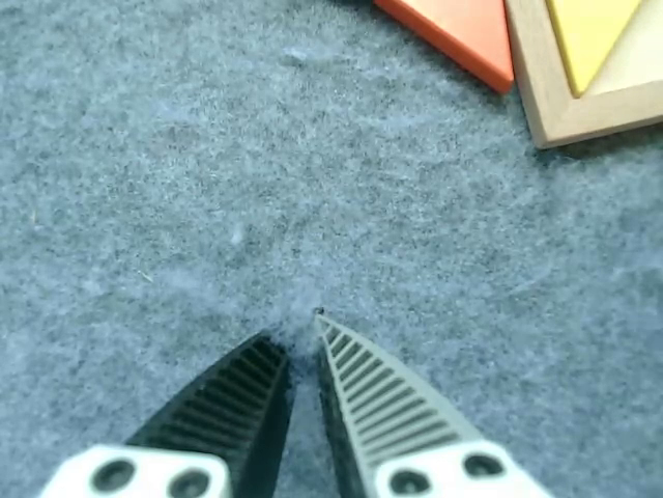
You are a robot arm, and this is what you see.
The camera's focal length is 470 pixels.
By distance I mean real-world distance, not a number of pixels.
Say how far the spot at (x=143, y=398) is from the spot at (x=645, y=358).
around 13.8 cm
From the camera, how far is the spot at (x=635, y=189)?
around 12.8 cm
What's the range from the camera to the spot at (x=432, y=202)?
around 13.2 cm
